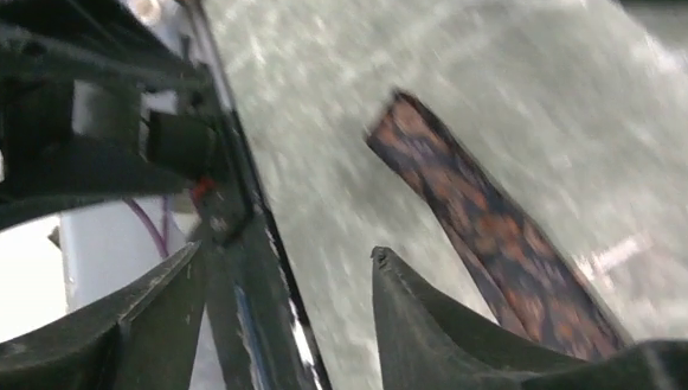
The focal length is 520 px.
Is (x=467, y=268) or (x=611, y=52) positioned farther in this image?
(x=467, y=268)

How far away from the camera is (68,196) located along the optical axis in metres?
0.253

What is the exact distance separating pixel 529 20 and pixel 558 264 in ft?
0.405

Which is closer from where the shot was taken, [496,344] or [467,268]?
[496,344]

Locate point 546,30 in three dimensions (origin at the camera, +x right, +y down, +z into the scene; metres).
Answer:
(0.100, -0.082, 0.261)

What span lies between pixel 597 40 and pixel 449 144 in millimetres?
80

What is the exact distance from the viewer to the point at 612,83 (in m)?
0.236

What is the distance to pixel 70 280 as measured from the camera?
0.838m

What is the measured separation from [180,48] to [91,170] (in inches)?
13.49

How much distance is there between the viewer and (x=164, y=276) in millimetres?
110

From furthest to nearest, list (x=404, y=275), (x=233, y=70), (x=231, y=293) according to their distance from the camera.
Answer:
(x=233, y=70) > (x=231, y=293) > (x=404, y=275)

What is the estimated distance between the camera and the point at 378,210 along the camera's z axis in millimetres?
335

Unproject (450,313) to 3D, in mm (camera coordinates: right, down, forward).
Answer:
(19, 21, 94)

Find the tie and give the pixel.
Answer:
(495,236)

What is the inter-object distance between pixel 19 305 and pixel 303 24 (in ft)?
8.180

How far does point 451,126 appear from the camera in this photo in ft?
0.977

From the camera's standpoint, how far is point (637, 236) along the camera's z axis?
22.3 centimetres

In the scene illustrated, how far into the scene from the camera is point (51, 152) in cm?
26.8
